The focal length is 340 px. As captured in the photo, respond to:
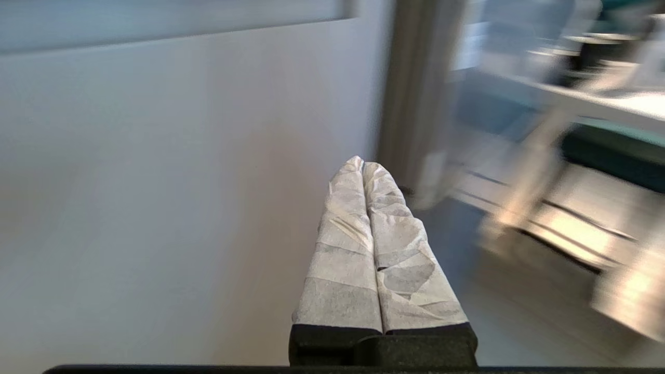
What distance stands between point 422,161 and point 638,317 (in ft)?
4.93

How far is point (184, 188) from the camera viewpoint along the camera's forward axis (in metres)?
0.31

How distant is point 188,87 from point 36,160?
11.4cm

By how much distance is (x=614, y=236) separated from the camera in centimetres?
173.4

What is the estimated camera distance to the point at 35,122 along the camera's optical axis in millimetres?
212

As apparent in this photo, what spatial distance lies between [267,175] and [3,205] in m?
0.21

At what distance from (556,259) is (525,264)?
17.9 cm

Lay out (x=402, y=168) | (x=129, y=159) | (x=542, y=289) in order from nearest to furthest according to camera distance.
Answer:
(x=129, y=159)
(x=402, y=168)
(x=542, y=289)

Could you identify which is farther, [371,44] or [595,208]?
[595,208]

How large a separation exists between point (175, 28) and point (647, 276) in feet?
6.82

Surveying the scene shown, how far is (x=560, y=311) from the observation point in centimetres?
134.8

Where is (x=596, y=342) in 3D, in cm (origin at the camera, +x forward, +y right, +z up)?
(125.3, 98.6, -57.1)

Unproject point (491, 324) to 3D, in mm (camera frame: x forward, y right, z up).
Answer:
(1271, 601, -510)

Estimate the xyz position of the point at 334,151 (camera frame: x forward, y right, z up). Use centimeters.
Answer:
(45.2, 0.1, 5.3)

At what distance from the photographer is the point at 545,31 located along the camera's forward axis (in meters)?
0.63

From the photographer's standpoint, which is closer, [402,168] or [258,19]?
[258,19]

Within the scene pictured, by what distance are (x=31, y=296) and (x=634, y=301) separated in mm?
1949

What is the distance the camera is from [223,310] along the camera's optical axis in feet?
1.38

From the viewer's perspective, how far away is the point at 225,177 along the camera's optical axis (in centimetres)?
33.7

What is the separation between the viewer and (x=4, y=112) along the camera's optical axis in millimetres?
200

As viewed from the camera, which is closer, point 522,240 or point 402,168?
point 402,168

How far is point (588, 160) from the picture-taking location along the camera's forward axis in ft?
3.92

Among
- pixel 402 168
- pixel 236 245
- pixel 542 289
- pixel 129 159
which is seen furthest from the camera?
pixel 542 289
